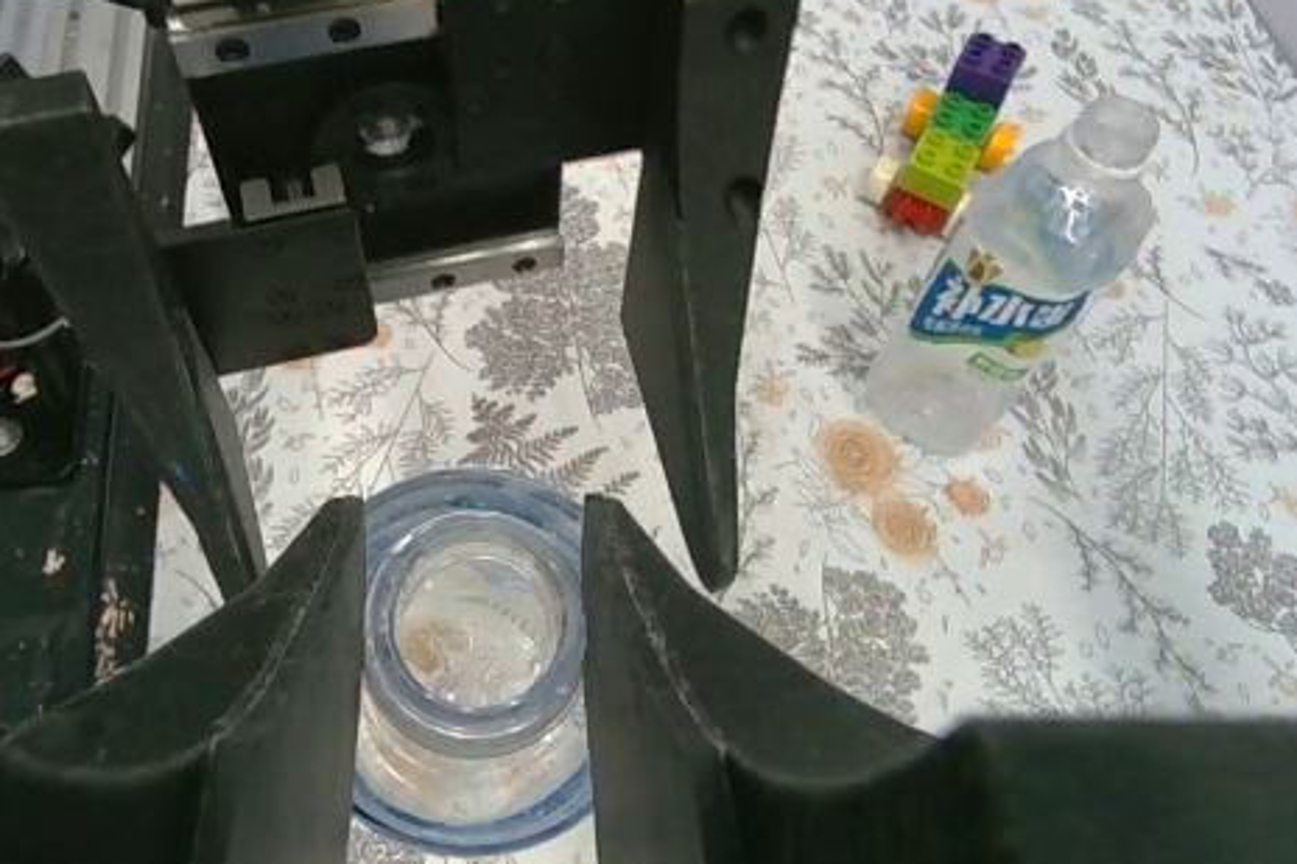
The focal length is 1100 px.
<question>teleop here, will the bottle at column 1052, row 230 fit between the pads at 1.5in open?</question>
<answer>Nope.</answer>
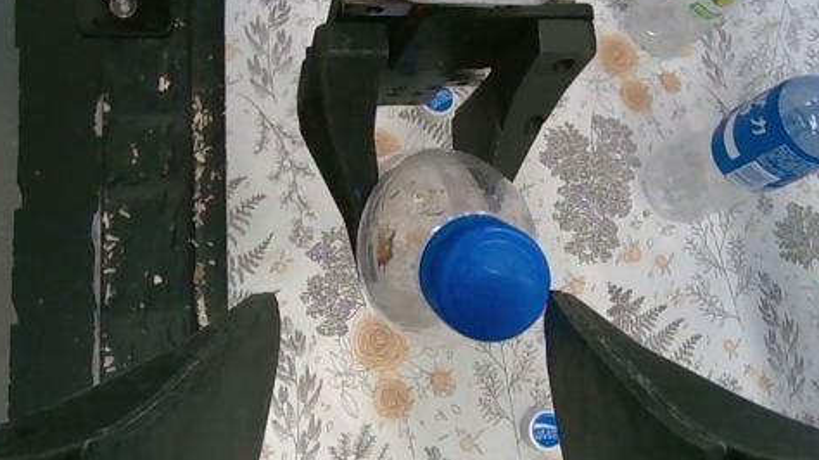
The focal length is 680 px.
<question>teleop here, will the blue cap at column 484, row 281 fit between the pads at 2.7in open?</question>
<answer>Yep.</answer>
